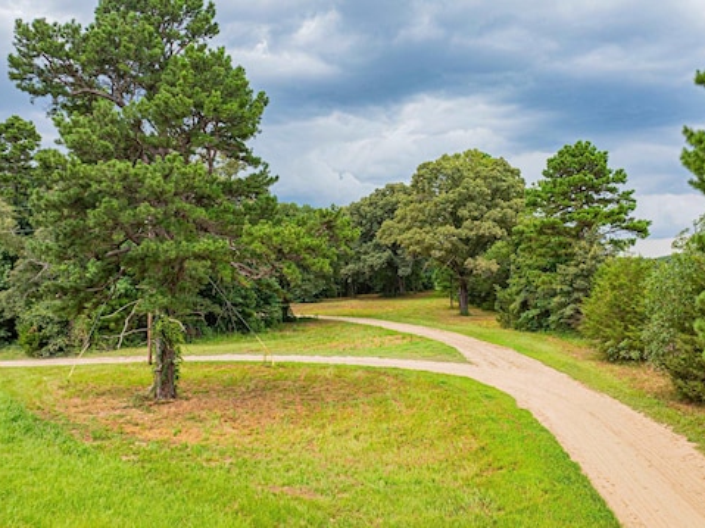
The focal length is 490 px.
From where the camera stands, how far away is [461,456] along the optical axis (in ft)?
25.6

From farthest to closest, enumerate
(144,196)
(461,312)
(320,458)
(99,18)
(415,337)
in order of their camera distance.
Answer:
(461,312)
(415,337)
(99,18)
(144,196)
(320,458)

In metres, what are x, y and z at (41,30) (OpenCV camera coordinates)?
(-7.29, -5.51, 11.97)

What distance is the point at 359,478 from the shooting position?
22.6ft

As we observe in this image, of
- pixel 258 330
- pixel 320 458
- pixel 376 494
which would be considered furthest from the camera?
pixel 258 330

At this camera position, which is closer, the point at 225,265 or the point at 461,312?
the point at 225,265

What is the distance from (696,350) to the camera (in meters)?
10.4

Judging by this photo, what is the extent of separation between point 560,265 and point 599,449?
16.2 m

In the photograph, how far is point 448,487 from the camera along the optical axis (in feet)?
21.5

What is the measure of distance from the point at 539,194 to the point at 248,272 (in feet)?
58.5

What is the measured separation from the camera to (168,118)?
36.5ft

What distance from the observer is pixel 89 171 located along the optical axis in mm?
9743

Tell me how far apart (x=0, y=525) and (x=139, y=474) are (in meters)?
1.74

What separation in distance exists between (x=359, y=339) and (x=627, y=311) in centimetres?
1134

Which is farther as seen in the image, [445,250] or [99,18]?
[445,250]

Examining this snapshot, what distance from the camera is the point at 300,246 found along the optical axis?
35.5 feet

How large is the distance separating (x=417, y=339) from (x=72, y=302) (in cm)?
1397

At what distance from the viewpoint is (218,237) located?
1167 centimetres

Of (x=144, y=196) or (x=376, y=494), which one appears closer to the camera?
(x=376, y=494)

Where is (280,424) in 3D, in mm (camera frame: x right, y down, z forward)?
(-1417, 3186, 9877)

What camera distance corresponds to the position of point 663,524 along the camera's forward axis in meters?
5.59

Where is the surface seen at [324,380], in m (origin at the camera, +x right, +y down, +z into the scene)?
(-0.77, 3.28, 13.98)

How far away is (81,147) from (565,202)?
69.2 feet
